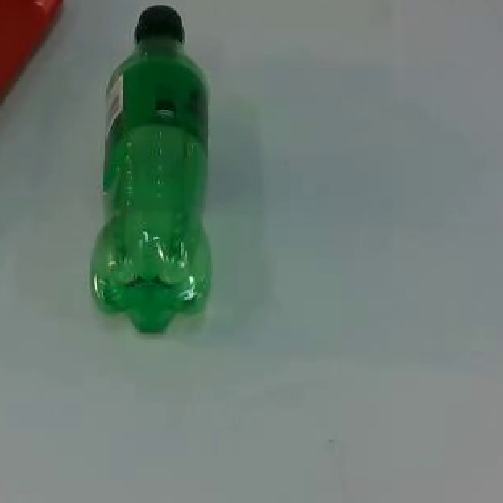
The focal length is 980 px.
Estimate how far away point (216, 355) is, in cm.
49.4
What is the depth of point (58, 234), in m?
0.56
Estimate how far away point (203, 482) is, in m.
0.45
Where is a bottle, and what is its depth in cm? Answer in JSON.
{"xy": [150, 255], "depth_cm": 47.5}
